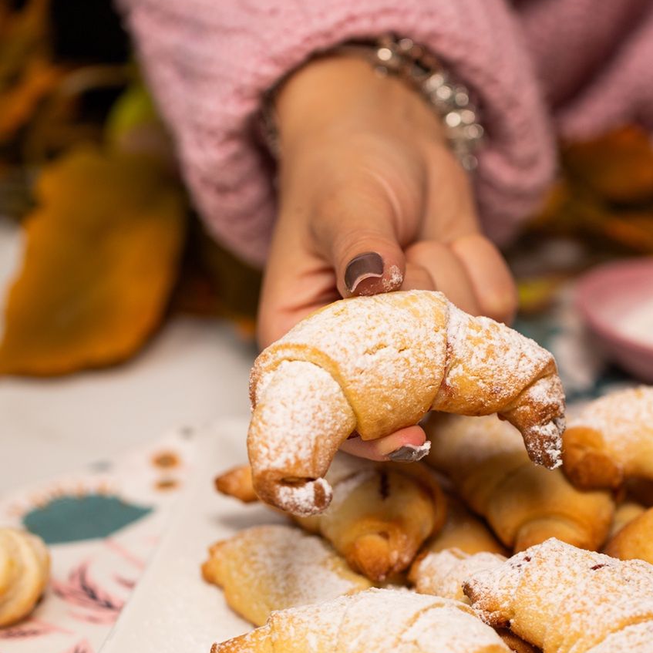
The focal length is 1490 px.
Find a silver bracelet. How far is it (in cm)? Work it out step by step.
Pixel: (422, 81)
Edge pixels: (270, 91), (475, 106)
Size in pixels = √((475 − 270)² + (106 − 91)²) = 206 px
Actual size ≈ 6.8 cm
Depth = focal length × actual size ÷ size in pixels = 1490 × 6.8 ÷ 206 = 49.2 cm
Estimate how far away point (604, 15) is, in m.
0.624
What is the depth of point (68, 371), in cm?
58.3
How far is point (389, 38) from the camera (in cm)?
48.2
